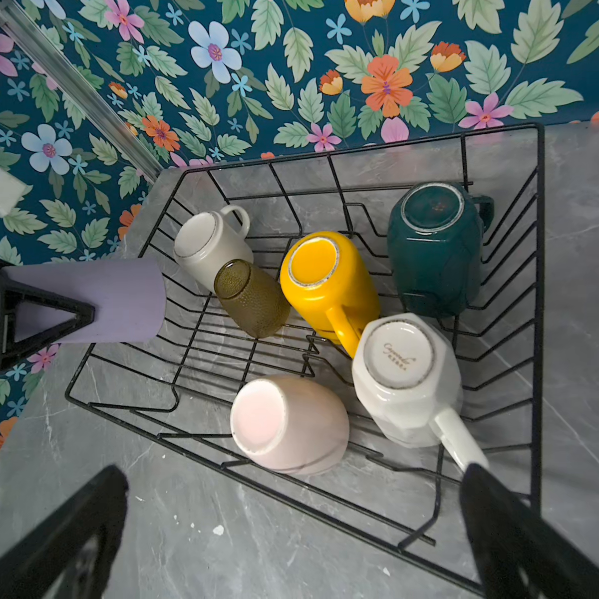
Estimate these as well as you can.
Suppose someone pokes the dark green mug at (x=442, y=219) so it slides left in the picture; does it go toward the centre or away from the centre of the frame?
Answer:
toward the centre
Suppose a straight sweep across the picture passes the yellow mug at (x=325, y=277) and then the dark green mug at (x=442, y=219). Does it end on the right or left side?
Answer:
right
Cutting away the image from the bottom up, is the pale pink mug at (x=288, y=415) gone before the white mug at (x=208, y=244)?
Answer:
yes
If you widened the canvas to add room next to the white mug at (x=208, y=244) on the side away from the yellow mug at (x=325, y=277), which edge would you extend, right or left?
Answer:
left
Trimming the picture strip by strip from its bottom, does the pale pink mug at (x=288, y=415) survive longer than the yellow mug at (x=325, y=277)?
Answer:
no
